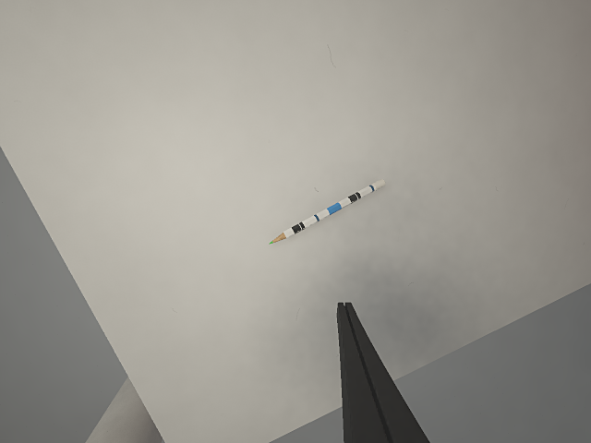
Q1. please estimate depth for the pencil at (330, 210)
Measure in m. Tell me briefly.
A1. The pencil at (330, 210) is at a depth of 0.211 m.

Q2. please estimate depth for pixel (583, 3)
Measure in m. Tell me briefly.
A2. Pixel (583, 3) is at a depth of 0.245 m.

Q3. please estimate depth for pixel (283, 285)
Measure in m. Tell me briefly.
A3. Pixel (283, 285) is at a depth of 0.220 m.

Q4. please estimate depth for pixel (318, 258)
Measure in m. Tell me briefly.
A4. Pixel (318, 258) is at a depth of 0.224 m.

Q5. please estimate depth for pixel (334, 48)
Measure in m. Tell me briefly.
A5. Pixel (334, 48) is at a depth of 0.198 m.

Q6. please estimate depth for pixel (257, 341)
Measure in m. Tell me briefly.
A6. Pixel (257, 341) is at a depth of 0.223 m.

